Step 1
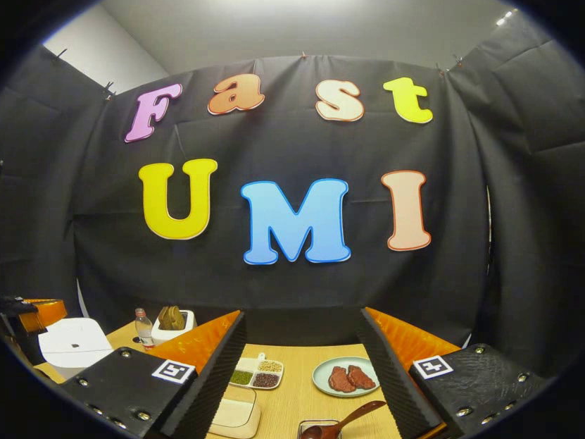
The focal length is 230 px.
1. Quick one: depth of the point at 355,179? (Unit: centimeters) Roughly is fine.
73 centimeters
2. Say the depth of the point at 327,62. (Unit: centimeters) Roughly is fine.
77 centimeters
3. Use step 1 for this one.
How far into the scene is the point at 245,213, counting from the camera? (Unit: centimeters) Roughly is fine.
74 centimeters
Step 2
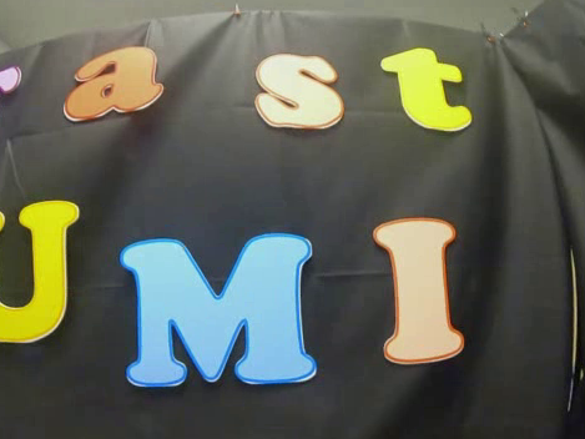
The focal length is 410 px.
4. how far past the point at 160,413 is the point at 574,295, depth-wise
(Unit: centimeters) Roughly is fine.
13 centimeters
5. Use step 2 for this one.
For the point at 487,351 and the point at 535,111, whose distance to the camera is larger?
the point at 535,111
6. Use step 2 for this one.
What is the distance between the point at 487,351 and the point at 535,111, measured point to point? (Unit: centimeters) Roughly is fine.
74 centimeters
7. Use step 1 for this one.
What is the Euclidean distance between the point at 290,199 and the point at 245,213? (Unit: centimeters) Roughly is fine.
16 centimeters
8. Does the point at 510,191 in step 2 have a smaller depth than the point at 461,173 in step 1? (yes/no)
no
